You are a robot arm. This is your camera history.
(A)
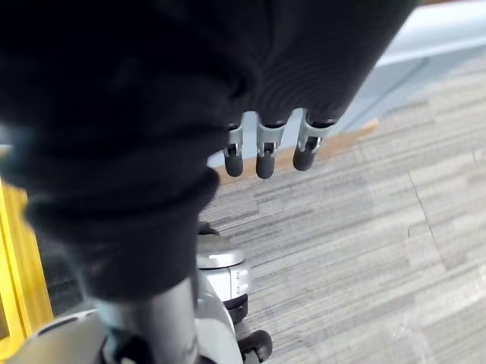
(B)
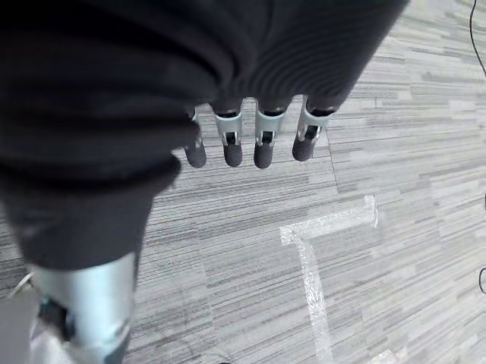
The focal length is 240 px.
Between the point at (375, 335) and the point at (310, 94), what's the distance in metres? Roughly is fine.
0.83
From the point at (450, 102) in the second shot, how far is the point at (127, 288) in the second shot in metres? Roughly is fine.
1.23
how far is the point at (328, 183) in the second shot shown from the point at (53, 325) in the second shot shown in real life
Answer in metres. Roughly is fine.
0.72
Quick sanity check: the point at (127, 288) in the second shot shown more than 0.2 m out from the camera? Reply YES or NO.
NO
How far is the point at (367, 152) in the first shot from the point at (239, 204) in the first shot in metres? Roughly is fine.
0.40
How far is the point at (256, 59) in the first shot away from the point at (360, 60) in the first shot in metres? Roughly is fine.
0.03
